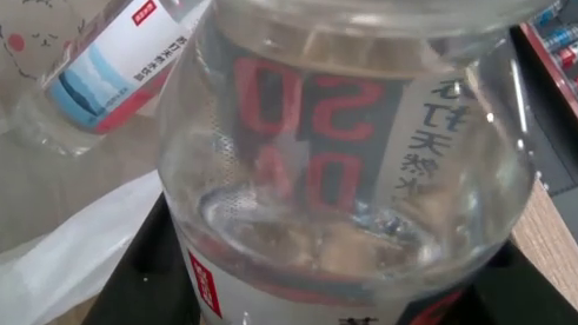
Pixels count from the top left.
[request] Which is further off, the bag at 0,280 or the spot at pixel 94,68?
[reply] The spot at pixel 94,68
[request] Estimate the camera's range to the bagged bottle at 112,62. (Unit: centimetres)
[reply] 22.0 cm
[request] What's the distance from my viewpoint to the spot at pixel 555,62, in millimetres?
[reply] 1553 mm
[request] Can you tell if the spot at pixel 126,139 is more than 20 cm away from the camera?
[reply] Yes
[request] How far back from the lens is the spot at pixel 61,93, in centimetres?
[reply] 23.6 cm
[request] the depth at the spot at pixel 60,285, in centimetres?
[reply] 17.3 cm
